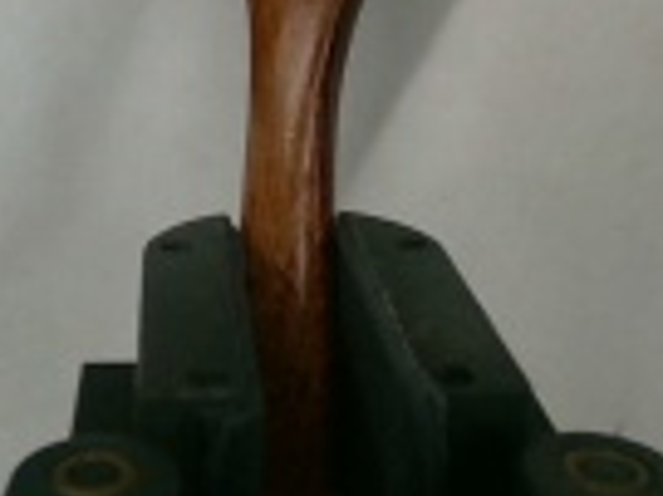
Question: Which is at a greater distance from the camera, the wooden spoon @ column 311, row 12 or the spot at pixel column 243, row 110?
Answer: the spot at pixel column 243, row 110

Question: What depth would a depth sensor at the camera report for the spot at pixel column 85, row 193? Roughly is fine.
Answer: 14 cm

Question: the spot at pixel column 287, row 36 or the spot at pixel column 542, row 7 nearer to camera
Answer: the spot at pixel column 287, row 36

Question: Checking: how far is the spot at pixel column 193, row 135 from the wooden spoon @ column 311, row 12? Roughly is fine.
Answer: 5 cm

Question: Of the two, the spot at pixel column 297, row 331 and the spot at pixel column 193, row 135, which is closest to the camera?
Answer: the spot at pixel column 297, row 331

